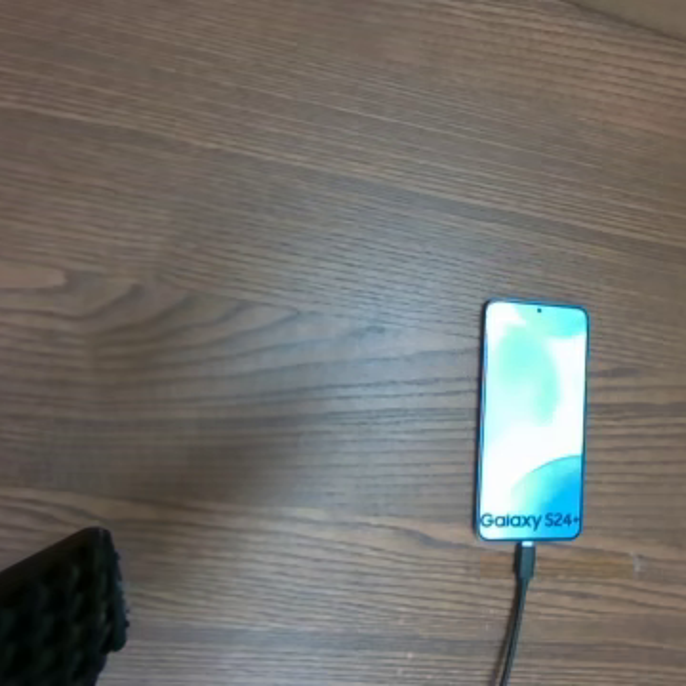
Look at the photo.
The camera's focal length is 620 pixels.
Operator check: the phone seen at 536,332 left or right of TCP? I'd say right.
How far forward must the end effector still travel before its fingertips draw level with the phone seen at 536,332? 12.0 in in the pointing direction.
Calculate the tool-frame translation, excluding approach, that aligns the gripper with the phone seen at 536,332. Shift 3.1 in to the right and 4.1 in down.
